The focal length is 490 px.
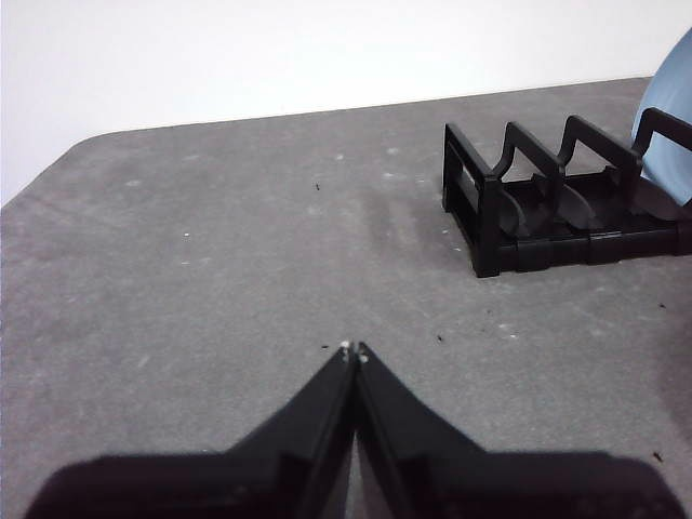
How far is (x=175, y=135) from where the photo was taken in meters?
0.71

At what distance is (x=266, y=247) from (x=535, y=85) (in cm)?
56.8

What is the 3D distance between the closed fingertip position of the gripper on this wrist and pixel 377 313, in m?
0.20

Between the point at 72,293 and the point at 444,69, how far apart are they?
0.60 metres

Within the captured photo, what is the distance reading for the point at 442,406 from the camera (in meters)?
0.27

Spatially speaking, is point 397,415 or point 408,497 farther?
point 397,415

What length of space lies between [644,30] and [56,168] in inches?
33.77

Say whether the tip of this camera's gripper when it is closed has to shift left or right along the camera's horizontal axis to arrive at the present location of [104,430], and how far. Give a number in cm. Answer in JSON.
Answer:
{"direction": "left", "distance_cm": 13.6}

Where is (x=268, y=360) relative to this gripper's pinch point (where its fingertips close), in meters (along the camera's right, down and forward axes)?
(-0.053, 0.035, 0.173)

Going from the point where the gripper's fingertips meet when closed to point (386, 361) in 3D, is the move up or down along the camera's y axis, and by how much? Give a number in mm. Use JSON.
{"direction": "down", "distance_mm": 35}

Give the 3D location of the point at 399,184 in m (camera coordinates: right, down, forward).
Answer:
(0.047, -0.080, 0.512)

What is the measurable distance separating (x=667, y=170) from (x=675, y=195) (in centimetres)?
4.2

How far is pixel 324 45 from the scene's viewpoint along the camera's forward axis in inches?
28.23

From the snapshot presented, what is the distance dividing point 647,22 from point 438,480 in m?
0.89

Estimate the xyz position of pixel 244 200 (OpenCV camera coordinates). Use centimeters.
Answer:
(-11.3, -6.2, 50.4)

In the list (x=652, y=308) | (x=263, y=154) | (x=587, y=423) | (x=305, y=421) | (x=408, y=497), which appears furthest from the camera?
(x=263, y=154)

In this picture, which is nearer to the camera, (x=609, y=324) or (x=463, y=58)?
(x=609, y=324)

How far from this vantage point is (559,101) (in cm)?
70.4

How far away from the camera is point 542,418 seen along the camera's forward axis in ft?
0.83

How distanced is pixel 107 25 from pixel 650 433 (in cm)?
76.7

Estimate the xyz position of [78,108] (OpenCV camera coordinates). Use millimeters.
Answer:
(-405, -223, 725)

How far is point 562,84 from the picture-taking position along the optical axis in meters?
0.78

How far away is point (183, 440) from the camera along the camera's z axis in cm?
26.0

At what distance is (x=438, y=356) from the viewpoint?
29.8cm

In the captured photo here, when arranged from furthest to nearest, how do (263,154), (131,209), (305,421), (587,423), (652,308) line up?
(263,154)
(131,209)
(652,308)
(587,423)
(305,421)

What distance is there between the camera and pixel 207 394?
28.6 cm

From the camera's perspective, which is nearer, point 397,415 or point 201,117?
point 397,415
